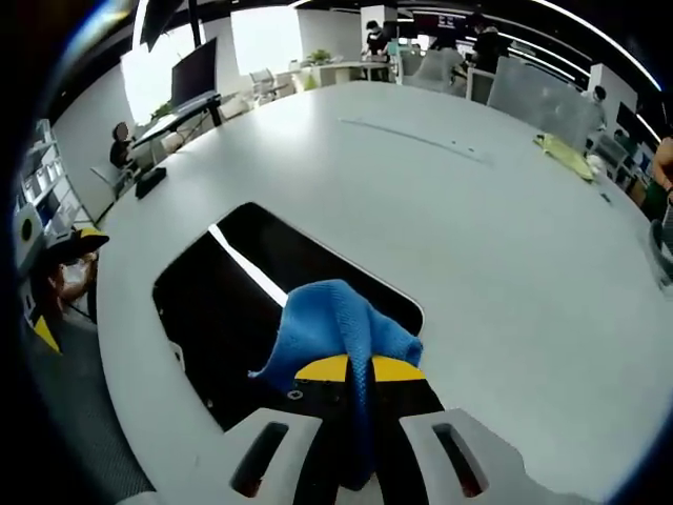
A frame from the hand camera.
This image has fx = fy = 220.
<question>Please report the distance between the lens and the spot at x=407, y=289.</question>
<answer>6.4 inches</answer>
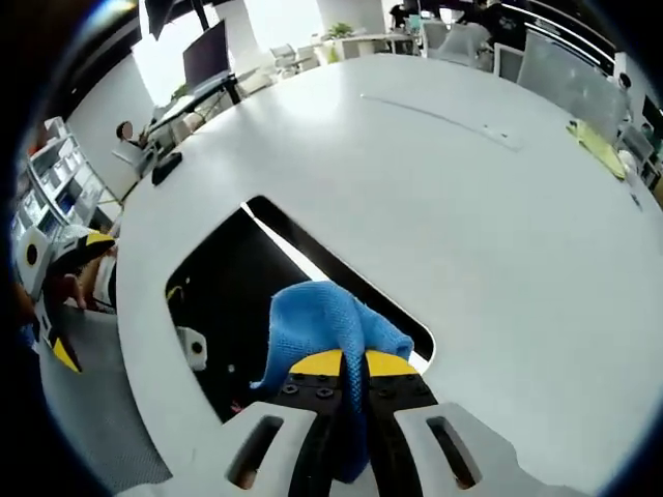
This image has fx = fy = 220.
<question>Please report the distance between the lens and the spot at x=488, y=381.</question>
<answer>4.1 inches</answer>
